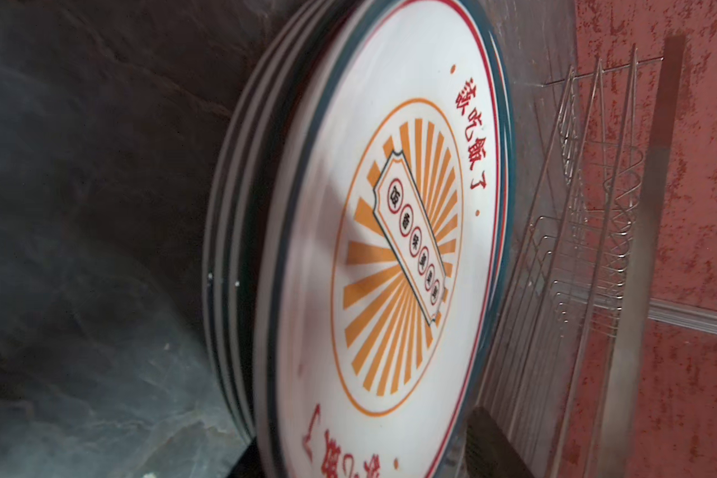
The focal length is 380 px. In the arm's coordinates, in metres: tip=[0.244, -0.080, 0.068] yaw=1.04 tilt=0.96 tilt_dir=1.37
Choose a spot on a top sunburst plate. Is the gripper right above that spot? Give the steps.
Top sunburst plate: at (387, 240)
Spot straight below the gripper: (326, 405)
Error right in the picture ≈ 0.045 m
Error up in the picture ≈ 0.032 m
Picture right, in the arm's axes = (cos(yaw), sin(yaw)) = (cos(1.04), sin(1.04)) = (0.506, 0.862)
Picture up, in the arm's axes = (-sin(yaw), cos(yaw)) = (-0.862, 0.506)
Move = error right × picture right + error up × picture up = 0.045 × (0.506, 0.862) + 0.032 × (-0.862, 0.506) = (-0.005, 0.055) m
Goal = tip + move = (0.244, -0.080) + (-0.005, 0.055) = (0.239, -0.025) m
Distance to move = √((-0.005)² + 0.055²) = 0.055 m
Lined up (within 0.02 m)? 0.055 ≥ 0.02, so no
